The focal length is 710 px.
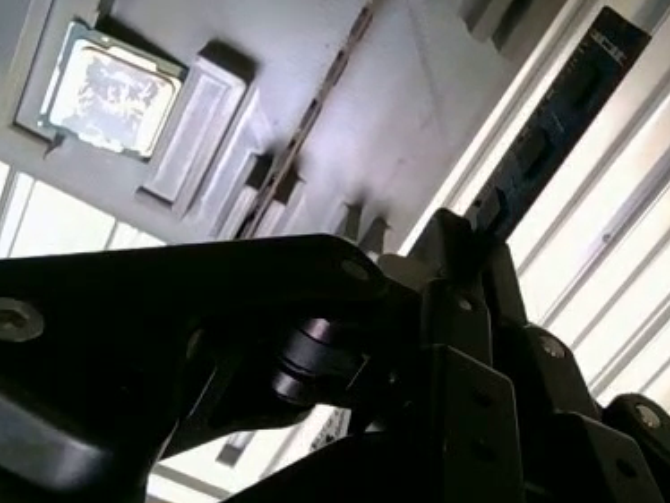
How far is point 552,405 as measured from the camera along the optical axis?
100 millimetres

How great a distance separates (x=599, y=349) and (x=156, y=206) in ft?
0.59

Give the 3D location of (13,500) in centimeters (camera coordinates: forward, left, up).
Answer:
(7.1, 3.1, -2.4)

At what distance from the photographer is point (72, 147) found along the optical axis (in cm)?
25.4

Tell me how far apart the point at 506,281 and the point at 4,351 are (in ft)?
0.29

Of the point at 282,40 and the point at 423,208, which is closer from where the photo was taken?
the point at 282,40

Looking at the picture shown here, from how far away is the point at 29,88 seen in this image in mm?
237

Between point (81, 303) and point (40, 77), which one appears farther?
point (40, 77)

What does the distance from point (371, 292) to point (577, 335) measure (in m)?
0.20

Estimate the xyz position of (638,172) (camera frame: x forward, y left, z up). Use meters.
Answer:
(0.243, -0.108, 0.028)

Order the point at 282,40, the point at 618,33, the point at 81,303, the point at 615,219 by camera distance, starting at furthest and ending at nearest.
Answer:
the point at 615,219, the point at 282,40, the point at 618,33, the point at 81,303

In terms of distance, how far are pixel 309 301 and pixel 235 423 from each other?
0.02 meters

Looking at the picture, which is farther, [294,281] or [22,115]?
[22,115]

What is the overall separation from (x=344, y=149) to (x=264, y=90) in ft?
0.11

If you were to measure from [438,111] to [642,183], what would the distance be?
0.08m

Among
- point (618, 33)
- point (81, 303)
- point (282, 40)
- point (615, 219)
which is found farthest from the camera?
point (615, 219)

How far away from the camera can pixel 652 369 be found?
11.07 inches

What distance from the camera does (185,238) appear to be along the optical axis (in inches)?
10.53

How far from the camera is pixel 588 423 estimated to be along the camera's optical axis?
9.2cm

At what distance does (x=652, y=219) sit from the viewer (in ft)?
0.82

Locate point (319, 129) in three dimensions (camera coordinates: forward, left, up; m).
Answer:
(0.244, 0.004, 0.041)

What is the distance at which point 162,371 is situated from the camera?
3.15 inches

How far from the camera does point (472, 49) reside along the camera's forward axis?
0.23 metres
